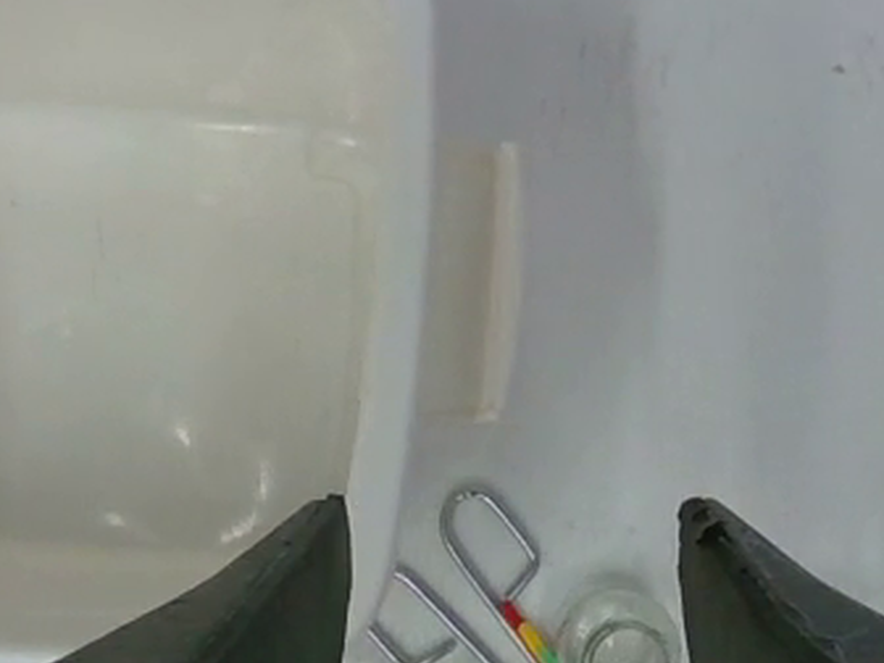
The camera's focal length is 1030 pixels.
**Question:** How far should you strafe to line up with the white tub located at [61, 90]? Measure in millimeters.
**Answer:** Probably 192 millimeters to the left.

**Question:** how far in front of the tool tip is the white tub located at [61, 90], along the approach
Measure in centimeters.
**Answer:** 29 centimeters in the pointing direction.

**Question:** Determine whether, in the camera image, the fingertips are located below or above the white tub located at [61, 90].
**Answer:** The fingertips appear below the white tub located at [61, 90] in the camera image.

